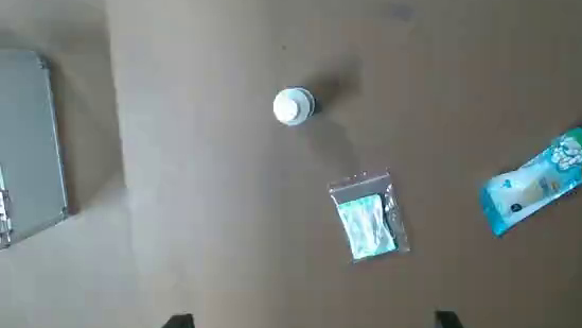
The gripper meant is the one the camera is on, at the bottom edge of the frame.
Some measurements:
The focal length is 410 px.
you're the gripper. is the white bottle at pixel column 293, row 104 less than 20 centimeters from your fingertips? No.
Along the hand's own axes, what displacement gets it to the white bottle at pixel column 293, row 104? Left 4.8 centimeters, then up 9.6 centimeters, then forward 33.9 centimeters.
